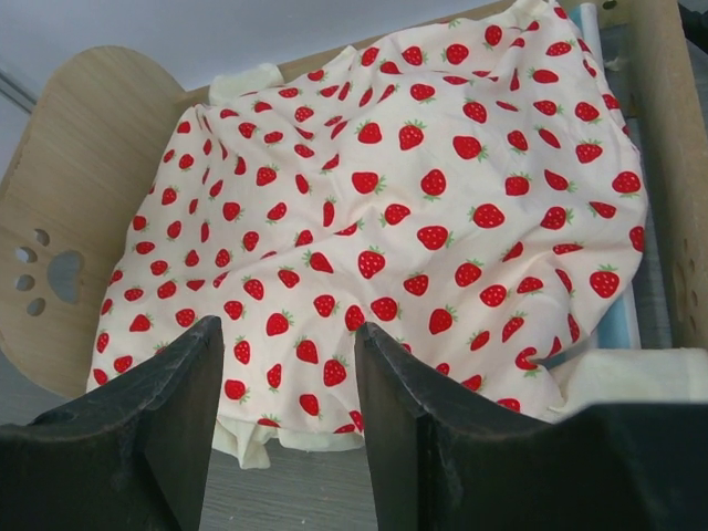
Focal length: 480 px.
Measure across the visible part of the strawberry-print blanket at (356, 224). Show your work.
Real size ≈ 39.1 cm
Edge pixels: (129, 247), (644, 196)
Apparent size = √((644 − 129)² + (247 − 196)²) = 518 px
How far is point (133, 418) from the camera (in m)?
0.07
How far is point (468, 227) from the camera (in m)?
0.28
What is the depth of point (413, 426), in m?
0.07
